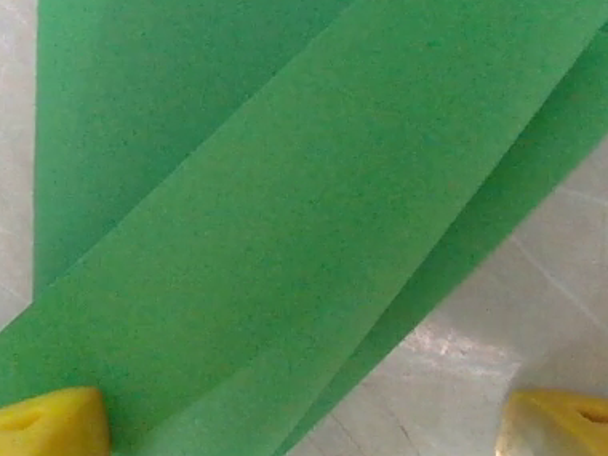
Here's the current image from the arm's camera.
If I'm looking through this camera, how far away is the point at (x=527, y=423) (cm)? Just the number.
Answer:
8.9
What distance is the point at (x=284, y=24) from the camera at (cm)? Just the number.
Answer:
7.6
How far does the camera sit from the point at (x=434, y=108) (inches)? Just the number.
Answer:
2.5
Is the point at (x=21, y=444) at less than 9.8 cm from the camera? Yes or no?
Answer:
yes
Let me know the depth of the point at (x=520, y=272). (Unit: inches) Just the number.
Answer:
3.3
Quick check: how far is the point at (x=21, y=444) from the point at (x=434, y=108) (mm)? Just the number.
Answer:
61
